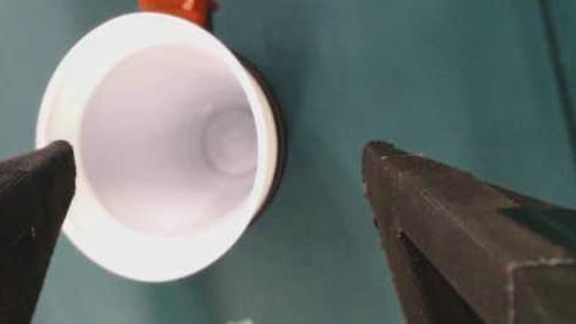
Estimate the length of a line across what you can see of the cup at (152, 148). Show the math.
Real span ≈ 7.7 cm
Endpoints: (56, 70), (248, 225)
Span in the image = √((248 − 56)² + (225 − 70)²) = 247 px
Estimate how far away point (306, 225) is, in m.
0.326
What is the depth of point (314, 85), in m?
0.322
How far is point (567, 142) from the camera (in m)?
0.319
